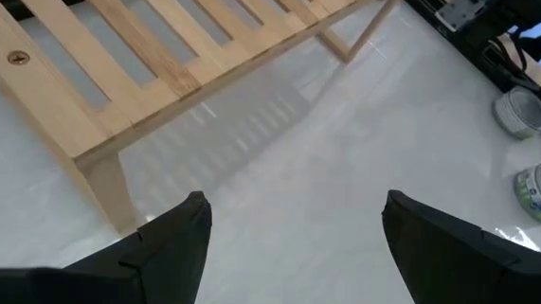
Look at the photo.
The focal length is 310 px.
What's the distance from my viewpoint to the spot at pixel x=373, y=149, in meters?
0.413
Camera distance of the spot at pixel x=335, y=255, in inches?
13.0
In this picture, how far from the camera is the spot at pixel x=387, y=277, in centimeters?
33.9
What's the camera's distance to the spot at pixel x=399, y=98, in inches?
18.6
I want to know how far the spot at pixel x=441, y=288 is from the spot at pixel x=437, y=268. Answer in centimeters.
0.5
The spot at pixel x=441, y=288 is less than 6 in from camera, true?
yes
